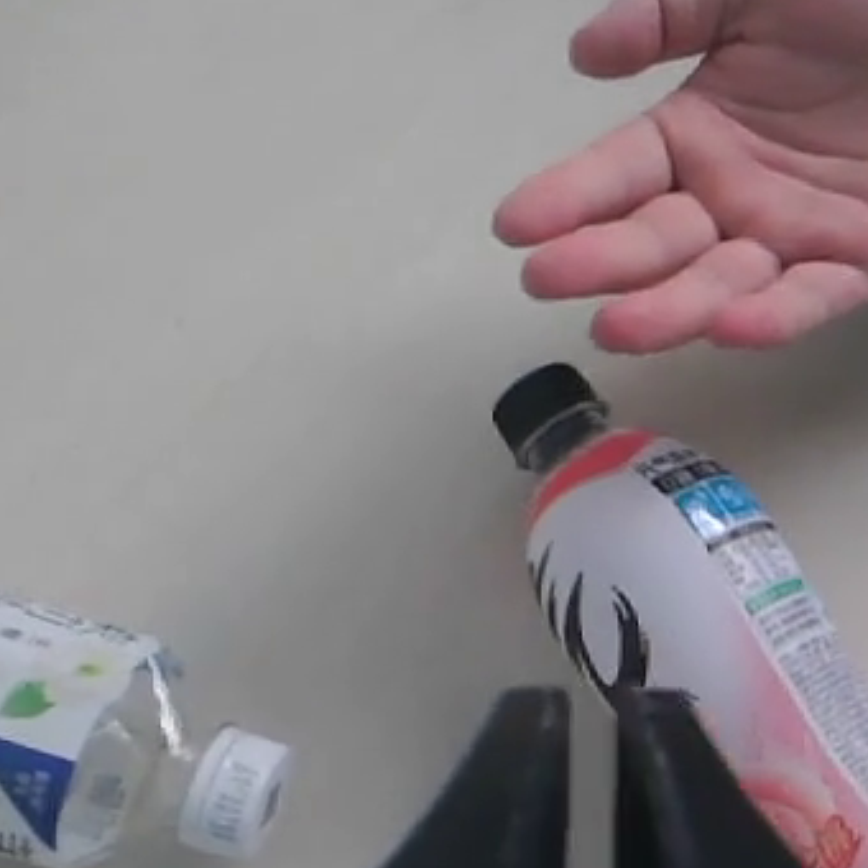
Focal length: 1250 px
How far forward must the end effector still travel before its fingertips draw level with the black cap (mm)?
240
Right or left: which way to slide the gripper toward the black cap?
left
